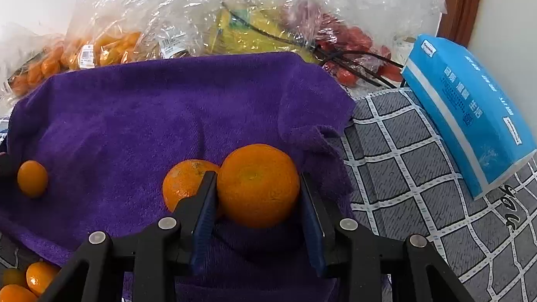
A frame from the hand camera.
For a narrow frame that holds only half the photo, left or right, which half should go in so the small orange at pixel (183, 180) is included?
Left
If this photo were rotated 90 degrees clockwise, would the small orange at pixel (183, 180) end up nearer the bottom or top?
Top
